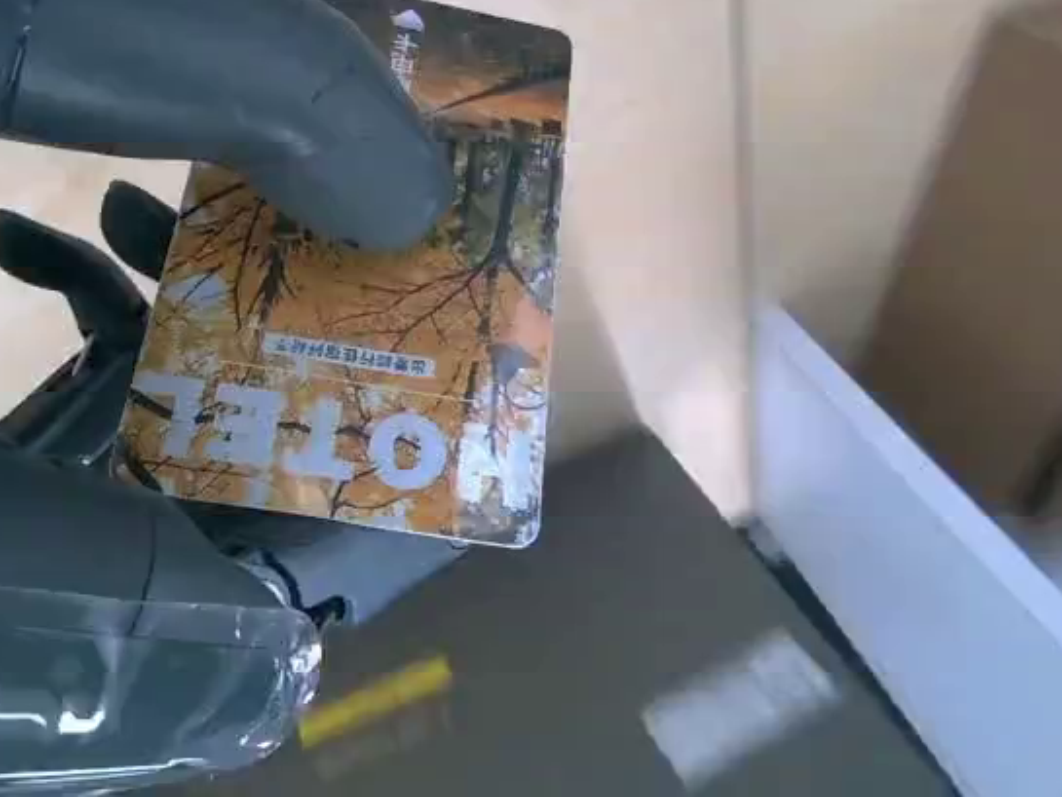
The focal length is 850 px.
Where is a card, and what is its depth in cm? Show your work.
Location: (338, 398)
Edge pixels: (179, 225), (554, 281)
Size in pixels = sqrt((554 - 179)**2 + (281 - 225)**2) = 379 px
Actual size ~ 5.4 cm
Depth = focal length * actual size / size in pixels = 850 * 5.4 / 379 = 12.1 cm
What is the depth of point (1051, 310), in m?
0.357
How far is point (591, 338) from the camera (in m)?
0.426
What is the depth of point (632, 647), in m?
0.350
